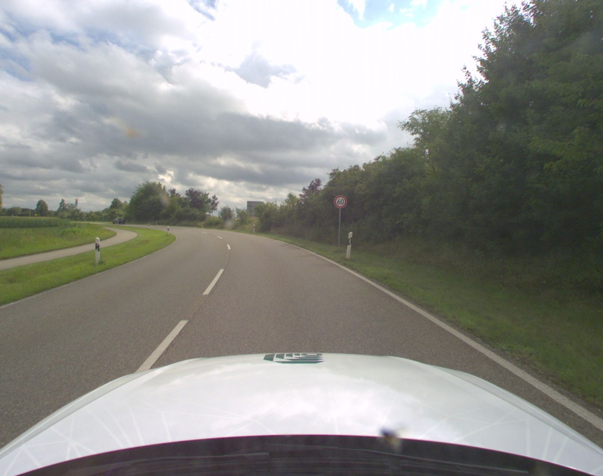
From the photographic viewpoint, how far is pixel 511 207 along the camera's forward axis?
9833 mm

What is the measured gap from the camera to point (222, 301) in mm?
6768

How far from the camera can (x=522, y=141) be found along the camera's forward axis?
8.01 metres

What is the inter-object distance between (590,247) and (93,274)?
1307 centimetres

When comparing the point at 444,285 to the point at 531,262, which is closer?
the point at 444,285

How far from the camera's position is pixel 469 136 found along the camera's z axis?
384 inches

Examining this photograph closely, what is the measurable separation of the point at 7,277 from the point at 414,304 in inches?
462

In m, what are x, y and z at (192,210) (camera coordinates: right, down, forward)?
(-24.25, -6.17, 78.43)

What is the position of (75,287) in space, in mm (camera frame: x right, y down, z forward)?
(-5637, 1210, 8820)

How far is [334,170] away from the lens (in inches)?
981

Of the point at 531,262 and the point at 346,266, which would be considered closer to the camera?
the point at 531,262

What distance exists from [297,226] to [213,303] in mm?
26896

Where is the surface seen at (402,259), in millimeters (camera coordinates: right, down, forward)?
(3728, 753, 13480)

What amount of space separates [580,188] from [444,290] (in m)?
3.22

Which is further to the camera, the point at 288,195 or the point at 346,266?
the point at 288,195

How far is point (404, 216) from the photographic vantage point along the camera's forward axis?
17.3 m

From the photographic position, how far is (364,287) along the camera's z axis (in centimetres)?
795

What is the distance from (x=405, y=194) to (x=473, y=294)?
936 centimetres

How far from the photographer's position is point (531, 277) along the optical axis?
843cm

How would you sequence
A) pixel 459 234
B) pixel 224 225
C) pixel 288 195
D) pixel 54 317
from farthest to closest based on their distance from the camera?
pixel 224 225
pixel 288 195
pixel 459 234
pixel 54 317

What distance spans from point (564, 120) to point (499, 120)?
1440mm

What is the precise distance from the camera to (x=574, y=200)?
882 cm

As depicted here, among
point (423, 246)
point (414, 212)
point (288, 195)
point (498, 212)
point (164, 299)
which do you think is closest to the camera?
point (164, 299)
